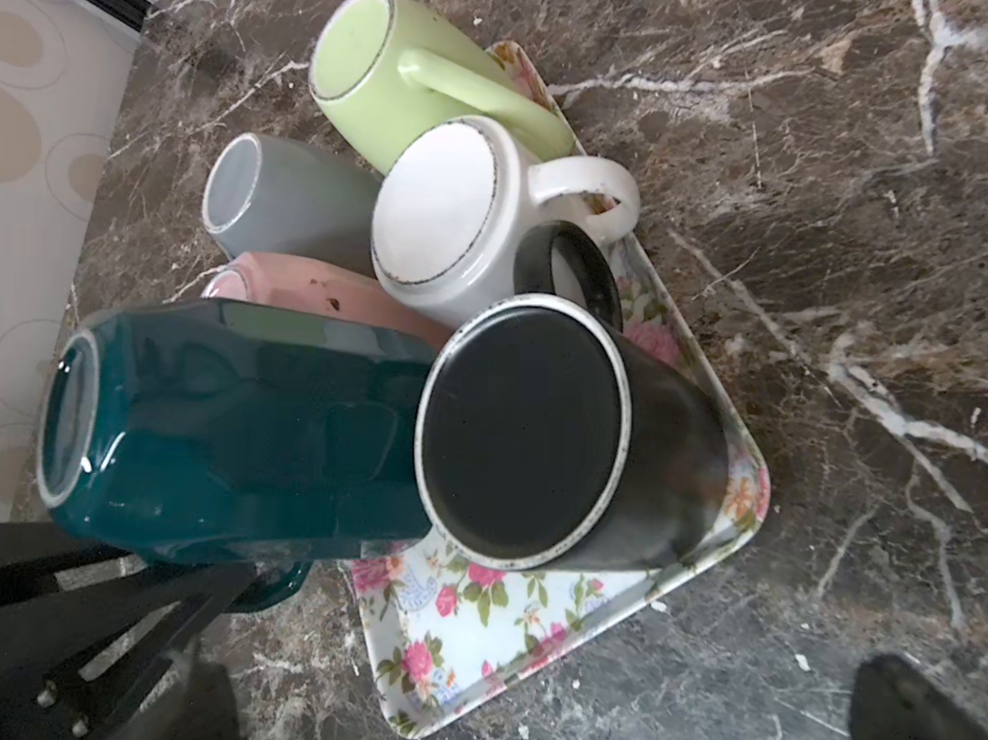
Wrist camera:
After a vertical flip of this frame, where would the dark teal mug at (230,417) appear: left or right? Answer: Left.
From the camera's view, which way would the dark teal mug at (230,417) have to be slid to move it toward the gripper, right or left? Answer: Right.
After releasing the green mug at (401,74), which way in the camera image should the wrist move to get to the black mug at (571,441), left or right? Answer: Right.
